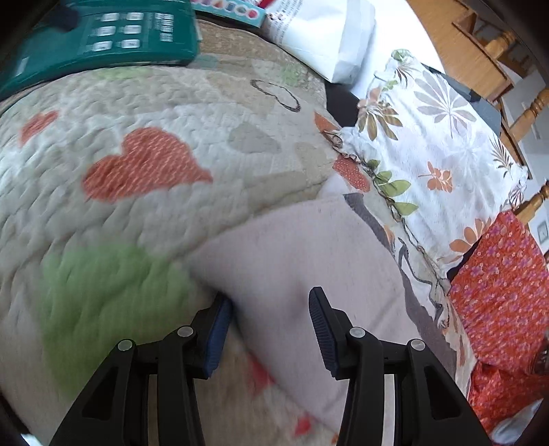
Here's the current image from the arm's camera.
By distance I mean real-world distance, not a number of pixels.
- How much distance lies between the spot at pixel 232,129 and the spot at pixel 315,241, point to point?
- In the real scene, the spot at pixel 232,129 and the spot at pixel 315,241 are separated by 0.15 m, point to point.
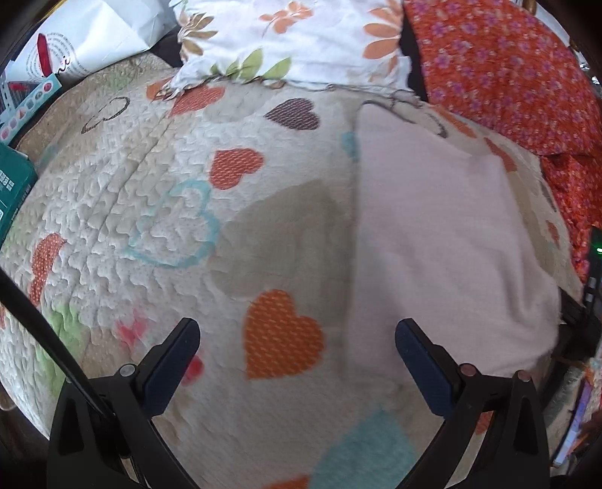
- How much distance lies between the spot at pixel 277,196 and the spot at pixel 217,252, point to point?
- In the real scene, the spot at pixel 277,196 and the spot at pixel 217,252 are separated by 0.07 m, point to point.
